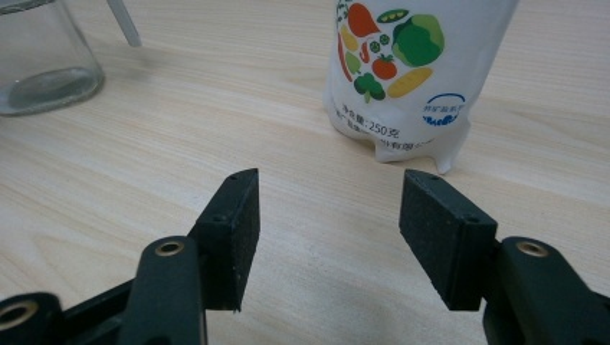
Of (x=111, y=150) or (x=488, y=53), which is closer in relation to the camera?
(x=488, y=53)

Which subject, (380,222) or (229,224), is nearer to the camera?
(229,224)

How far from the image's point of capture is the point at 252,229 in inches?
3.36

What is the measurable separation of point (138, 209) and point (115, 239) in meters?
0.018

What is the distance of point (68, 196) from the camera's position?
0.163 meters

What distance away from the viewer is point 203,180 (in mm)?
169

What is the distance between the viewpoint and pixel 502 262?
64 millimetres

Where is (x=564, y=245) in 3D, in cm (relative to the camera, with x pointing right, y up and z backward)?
(11.2, -3.1, -13.3)

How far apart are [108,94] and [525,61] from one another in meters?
0.335

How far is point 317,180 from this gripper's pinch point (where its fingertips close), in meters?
0.054

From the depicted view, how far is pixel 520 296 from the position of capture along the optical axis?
0.180 ft

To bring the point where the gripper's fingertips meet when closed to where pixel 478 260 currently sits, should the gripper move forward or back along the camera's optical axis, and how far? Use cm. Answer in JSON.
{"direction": "back", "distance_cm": 4.2}

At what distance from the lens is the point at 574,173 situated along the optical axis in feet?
0.537

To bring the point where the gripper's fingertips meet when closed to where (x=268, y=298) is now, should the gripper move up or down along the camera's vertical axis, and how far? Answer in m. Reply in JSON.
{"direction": "down", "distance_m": 0.043}

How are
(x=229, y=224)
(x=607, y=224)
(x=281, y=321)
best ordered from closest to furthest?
(x=229, y=224) → (x=281, y=321) → (x=607, y=224)

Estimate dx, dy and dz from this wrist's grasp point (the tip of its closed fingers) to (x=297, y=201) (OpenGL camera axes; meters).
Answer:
(-0.012, -0.008, -0.043)

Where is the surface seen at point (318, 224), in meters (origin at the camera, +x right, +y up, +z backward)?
(0.007, -0.025, -0.145)

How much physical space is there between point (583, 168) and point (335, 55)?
0.145m

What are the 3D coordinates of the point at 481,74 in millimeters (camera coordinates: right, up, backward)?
(71, 40, -125)

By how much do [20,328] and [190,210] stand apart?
107mm

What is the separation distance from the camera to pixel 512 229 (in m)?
0.140

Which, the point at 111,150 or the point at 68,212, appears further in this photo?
the point at 111,150

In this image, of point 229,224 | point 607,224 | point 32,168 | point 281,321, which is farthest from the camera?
point 32,168

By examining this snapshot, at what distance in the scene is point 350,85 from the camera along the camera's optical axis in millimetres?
152

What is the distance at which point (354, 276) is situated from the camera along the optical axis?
0.416 ft

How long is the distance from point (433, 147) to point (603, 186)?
87mm

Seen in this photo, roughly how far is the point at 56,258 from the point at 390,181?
16.0 cm
